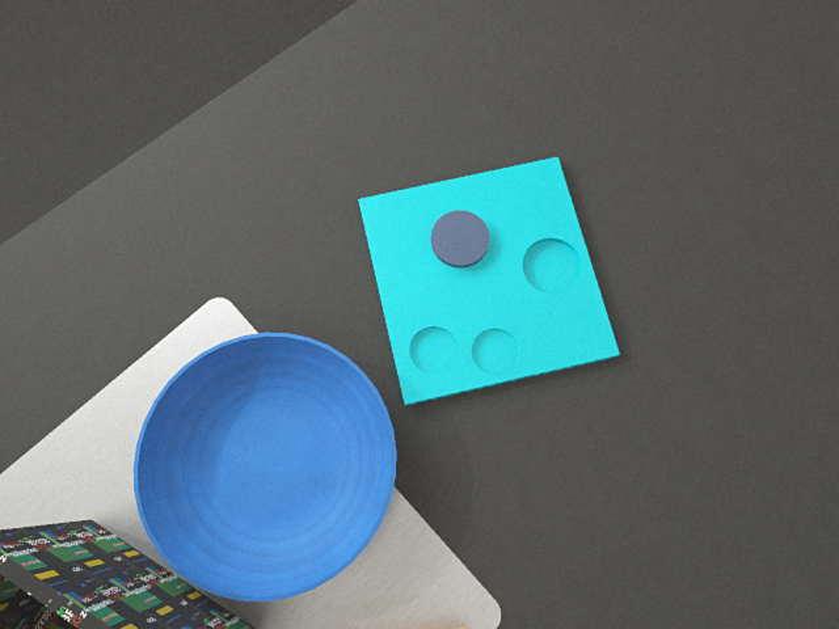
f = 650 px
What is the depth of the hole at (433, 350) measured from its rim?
Approx. 0.005 m
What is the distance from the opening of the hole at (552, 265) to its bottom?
Approx. 0.007 m
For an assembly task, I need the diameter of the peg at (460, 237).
Approx. 0.047 m
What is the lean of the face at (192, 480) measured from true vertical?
Approx. 61 degrees
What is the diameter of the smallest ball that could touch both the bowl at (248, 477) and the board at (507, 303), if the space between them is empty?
Approx. 0.028 m
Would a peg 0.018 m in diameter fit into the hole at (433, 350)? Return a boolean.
True
